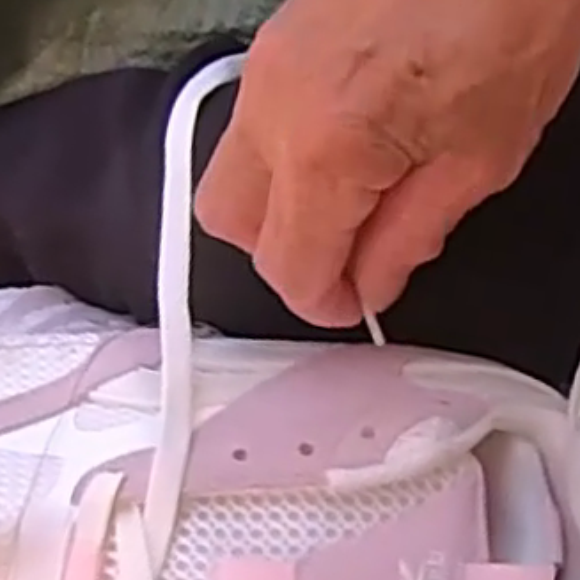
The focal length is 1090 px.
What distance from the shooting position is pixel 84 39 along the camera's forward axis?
1.647 feet

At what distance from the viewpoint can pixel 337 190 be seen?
0.802 ft

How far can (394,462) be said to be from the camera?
274mm

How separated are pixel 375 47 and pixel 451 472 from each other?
0.376ft

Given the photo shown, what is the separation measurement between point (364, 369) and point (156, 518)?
0.071m

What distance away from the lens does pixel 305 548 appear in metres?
0.274

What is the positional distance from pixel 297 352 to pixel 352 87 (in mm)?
102

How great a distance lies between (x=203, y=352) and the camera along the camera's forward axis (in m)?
0.319

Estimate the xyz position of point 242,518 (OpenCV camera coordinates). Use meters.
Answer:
(-0.012, 0.058, 0.278)

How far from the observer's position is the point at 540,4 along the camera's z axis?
0.233 meters

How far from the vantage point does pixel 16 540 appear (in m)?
0.275

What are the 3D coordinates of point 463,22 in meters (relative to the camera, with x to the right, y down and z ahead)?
(0.037, -0.058, 0.233)

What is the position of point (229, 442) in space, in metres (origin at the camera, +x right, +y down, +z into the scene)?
(-0.016, 0.040, 0.284)

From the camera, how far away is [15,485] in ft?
0.919

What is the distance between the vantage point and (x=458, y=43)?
233mm
